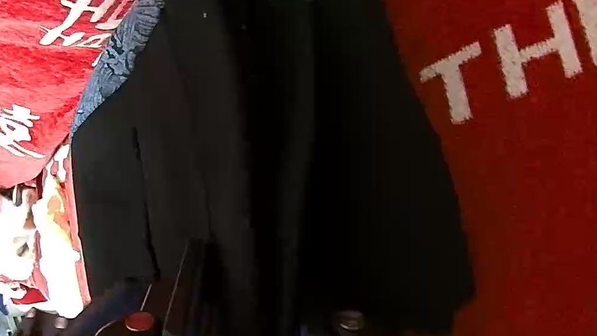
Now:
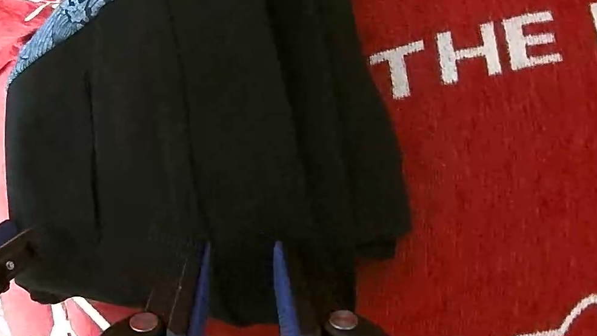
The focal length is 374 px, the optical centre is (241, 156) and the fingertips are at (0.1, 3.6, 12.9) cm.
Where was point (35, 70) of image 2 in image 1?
[90, 124]
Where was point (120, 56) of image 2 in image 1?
[151, 110]
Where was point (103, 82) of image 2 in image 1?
[146, 136]
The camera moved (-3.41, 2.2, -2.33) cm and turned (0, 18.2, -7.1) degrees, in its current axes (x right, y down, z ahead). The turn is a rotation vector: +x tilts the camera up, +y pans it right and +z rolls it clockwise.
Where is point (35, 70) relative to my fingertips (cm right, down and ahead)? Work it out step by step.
Same point in image 1: (90, 124)
Lens distortion: too large to triangulate
Estimated depth ≈ 22.8 cm
Right of the camera ≈ -14.5 cm
Down from the camera ≈ -6.0 cm
From the fingertips = (right, down, depth) − fingertips = (-14.5, -6.0, 22.8) − (0.1, 3.6, 12.9) = (-14.6, -9.6, 9.9) cm
Between the fingers? no
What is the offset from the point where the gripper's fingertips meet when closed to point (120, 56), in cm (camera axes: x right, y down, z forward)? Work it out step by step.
Same point in image 1: (151, 110)
Lens distortion: small
Without the rotation = (151, 110) rotated by (0, -18.2, 7.1) degrees = (18, 83)
Shift in x = 18 − 120 = -102 px
Pixels from centre = 18 − 241 = -223 px
Depth = (focal length × move right − pixels from centre × move ahead) ÷ shift = (374 × (-3.41) − (-223) × (-2.33)) ÷ (-102) = (-1275.34 − 519.59) ÷ (-102) = -1794.93 ÷ (-102) = 17.6 cm
Right of the camera ≈ -6.1 cm
Down from the camera ≈ -5.0 cm
From the fingertips = (right, down, depth) − fingertips = (-6.1, -5.0, 17.6) − (0.1, 3.6, 12.9) = (-6.2, -8.6, 4.7) cm
Between the fingers? no
